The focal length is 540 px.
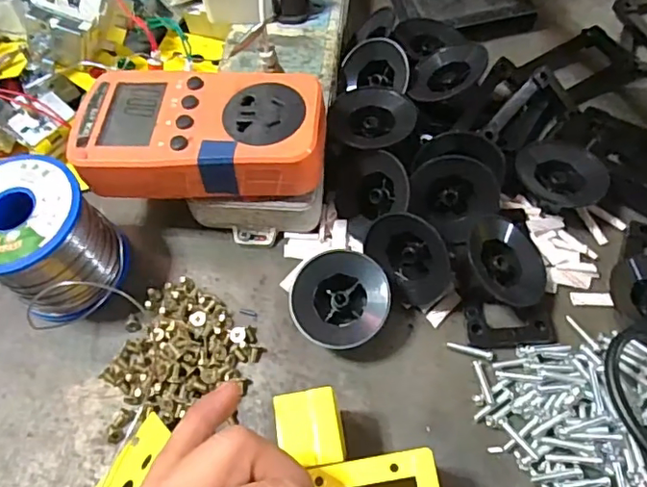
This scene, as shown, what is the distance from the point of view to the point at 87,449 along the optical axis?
262 mm

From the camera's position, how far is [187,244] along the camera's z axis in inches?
12.47

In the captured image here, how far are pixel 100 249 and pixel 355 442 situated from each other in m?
0.17

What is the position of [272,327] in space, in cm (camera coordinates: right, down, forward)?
(-2.7, 4.5, 28.8)

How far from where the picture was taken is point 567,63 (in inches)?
14.56

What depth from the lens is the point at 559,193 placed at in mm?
304

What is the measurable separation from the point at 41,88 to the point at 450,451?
0.33 metres

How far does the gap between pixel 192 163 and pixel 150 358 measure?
102 mm

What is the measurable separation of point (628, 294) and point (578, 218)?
59 millimetres

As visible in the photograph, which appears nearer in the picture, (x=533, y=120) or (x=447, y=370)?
(x=447, y=370)

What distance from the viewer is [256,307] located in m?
0.29

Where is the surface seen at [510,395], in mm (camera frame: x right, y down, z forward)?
(89, 72, 258)

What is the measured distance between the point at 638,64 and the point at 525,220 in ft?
0.58

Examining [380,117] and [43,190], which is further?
[380,117]

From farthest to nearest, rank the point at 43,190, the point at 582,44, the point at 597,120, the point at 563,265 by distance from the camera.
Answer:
the point at 582,44, the point at 597,120, the point at 563,265, the point at 43,190

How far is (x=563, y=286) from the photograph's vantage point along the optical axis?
288mm

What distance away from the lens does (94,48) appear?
13.61 inches

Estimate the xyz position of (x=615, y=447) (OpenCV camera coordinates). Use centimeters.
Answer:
(12.9, 9.0, 24.0)

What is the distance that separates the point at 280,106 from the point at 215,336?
122 mm

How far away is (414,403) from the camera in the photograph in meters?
0.26

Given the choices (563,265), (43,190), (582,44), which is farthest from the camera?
(582,44)

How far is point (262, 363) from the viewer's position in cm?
27.7

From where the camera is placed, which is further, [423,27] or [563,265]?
[423,27]
